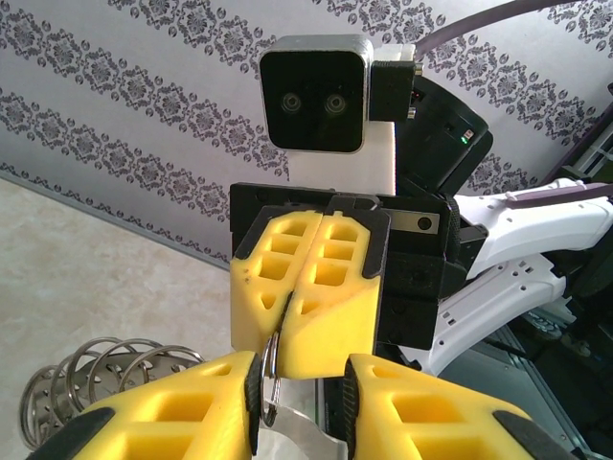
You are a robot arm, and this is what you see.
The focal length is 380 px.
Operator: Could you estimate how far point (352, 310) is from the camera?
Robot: 11.0 cm
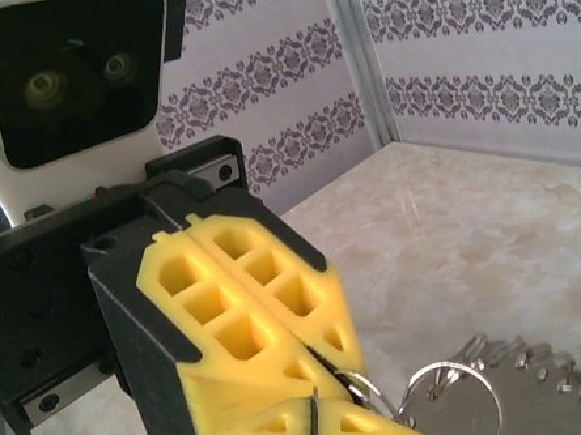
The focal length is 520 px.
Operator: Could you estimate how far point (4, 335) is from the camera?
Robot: 13.4 cm
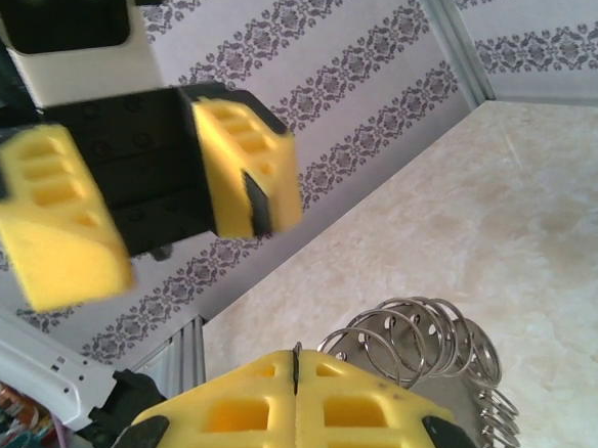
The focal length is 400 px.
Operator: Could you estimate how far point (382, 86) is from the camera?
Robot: 77.0 cm
